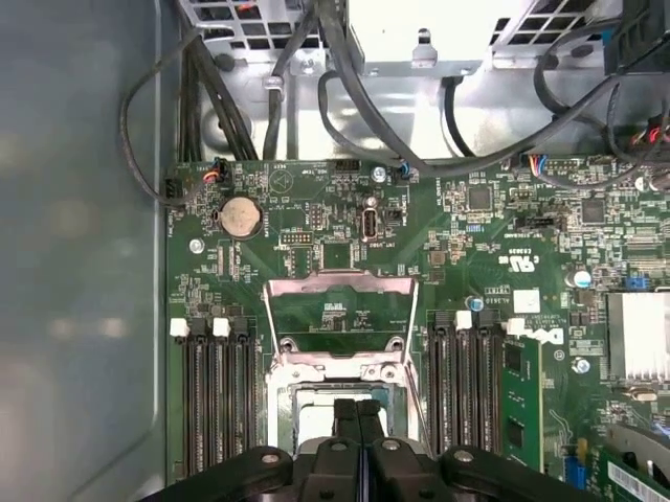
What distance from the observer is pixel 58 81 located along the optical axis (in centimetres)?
13.7

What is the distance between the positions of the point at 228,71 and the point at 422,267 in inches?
6.11

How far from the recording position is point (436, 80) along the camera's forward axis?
22.9 centimetres

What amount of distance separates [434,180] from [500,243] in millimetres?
47

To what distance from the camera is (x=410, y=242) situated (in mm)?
213

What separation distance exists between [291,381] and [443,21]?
166 millimetres

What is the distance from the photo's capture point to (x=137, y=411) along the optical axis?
18.8 centimetres

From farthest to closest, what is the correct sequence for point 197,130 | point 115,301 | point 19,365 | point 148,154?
1. point 197,130
2. point 148,154
3. point 115,301
4. point 19,365

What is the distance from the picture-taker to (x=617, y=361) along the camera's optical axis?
20.2 centimetres

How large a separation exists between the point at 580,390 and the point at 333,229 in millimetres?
149

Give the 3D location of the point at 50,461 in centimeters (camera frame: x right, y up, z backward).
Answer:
(-9.0, -6.6, -13.2)

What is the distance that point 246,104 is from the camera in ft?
0.773

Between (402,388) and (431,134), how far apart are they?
0.447 ft

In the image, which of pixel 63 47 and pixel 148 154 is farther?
pixel 148 154

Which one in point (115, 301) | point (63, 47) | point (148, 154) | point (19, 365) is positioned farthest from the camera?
point (148, 154)

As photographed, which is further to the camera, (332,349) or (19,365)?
(332,349)

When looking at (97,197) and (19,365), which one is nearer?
(19,365)

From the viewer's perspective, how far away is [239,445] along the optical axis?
0.685 ft

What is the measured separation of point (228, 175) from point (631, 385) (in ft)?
0.755

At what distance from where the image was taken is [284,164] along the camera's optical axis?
0.217 meters

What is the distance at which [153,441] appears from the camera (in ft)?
0.661

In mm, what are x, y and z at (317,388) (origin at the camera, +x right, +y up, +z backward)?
(-7, -66, -205)

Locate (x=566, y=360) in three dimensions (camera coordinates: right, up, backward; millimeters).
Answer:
(119, -53, -209)
